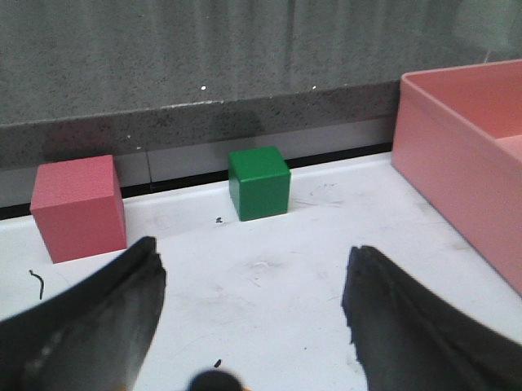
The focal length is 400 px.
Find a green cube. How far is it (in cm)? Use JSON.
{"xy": [258, 170], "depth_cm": 36.1}
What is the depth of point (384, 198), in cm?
40.8
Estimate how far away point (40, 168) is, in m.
0.340
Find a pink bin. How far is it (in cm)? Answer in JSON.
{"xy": [457, 142], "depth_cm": 34.3}
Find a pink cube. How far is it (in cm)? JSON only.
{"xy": [77, 204], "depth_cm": 30.7}
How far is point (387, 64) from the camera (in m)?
0.449
